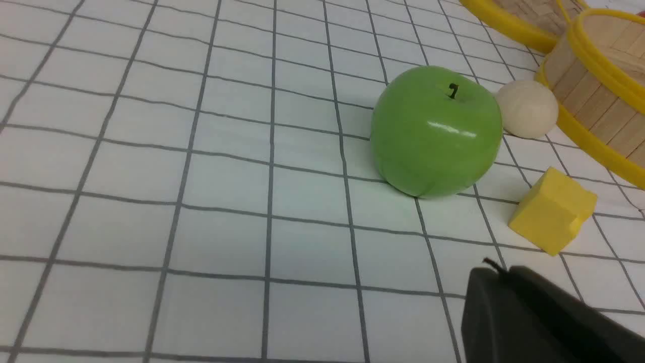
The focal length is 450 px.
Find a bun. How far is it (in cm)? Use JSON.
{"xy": [527, 108], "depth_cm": 36.8}
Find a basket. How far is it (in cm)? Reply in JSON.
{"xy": [594, 85], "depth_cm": 38.1}
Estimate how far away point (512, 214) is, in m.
0.312
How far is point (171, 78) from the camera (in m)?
0.298
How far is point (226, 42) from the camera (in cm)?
34.4
